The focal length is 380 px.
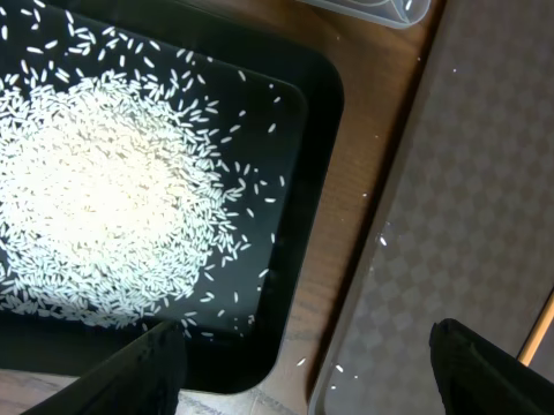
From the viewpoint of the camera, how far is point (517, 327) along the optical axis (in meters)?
0.271

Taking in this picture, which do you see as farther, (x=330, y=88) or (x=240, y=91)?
(x=240, y=91)

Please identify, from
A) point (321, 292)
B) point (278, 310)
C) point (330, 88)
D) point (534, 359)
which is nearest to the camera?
point (330, 88)

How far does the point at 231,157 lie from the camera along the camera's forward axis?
22.6cm

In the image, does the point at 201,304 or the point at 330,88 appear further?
the point at 201,304

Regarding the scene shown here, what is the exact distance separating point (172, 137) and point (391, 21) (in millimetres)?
155

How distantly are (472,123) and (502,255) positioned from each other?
9.9cm

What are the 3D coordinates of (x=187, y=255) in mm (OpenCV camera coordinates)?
(-53, 29, 228)

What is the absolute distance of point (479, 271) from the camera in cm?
26.1

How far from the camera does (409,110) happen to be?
243 mm

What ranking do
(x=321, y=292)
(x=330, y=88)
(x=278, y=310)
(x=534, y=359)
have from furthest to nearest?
(x=534, y=359)
(x=321, y=292)
(x=278, y=310)
(x=330, y=88)

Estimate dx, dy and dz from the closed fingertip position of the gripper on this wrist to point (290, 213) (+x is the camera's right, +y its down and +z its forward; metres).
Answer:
(0.002, -0.030, 0.137)

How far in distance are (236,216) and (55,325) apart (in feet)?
0.388

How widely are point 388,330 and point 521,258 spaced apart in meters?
0.115

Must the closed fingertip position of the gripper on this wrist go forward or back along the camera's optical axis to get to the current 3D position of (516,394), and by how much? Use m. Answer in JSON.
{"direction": "back", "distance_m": 0.039}

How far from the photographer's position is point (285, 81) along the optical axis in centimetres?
22.6

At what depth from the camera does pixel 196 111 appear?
0.221m

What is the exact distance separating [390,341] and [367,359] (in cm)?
2.0

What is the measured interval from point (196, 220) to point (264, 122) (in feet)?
0.234

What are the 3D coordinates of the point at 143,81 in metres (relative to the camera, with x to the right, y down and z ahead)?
(-0.074, -0.071, 0.215)

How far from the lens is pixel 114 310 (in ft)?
0.740

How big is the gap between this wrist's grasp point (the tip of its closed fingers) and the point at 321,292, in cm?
15.5

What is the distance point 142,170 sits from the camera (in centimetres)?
21.9

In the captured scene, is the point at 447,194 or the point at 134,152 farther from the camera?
the point at 447,194

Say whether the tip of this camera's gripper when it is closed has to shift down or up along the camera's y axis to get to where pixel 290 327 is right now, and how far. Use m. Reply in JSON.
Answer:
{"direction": "down", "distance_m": 0.045}

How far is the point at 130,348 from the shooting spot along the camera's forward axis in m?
0.078

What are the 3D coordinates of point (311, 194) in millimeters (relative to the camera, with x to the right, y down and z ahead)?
(20, -8, 214)
